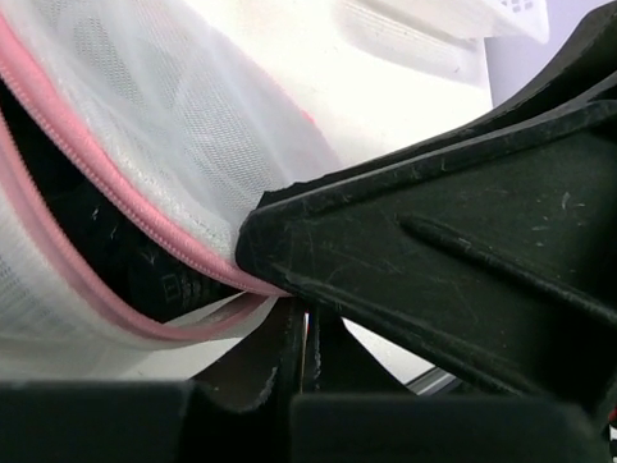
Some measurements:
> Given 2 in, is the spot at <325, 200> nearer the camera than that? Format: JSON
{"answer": false}
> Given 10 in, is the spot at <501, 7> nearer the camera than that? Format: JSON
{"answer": false}
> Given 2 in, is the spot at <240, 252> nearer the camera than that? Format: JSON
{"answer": false}
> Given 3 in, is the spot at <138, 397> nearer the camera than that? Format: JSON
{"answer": true}
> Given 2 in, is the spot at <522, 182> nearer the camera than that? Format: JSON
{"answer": false}
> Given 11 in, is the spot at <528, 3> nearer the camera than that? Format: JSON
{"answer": false}
